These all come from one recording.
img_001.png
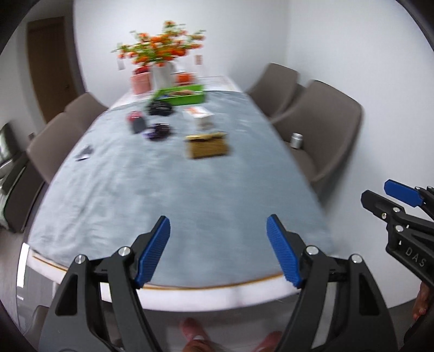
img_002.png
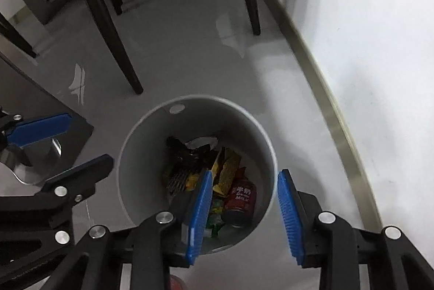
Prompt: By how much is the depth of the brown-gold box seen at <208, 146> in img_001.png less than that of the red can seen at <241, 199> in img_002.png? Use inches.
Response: 2.6 inches

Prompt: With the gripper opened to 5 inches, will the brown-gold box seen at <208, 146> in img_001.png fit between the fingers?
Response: yes

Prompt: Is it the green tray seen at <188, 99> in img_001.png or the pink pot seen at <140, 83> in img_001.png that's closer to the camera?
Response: the green tray

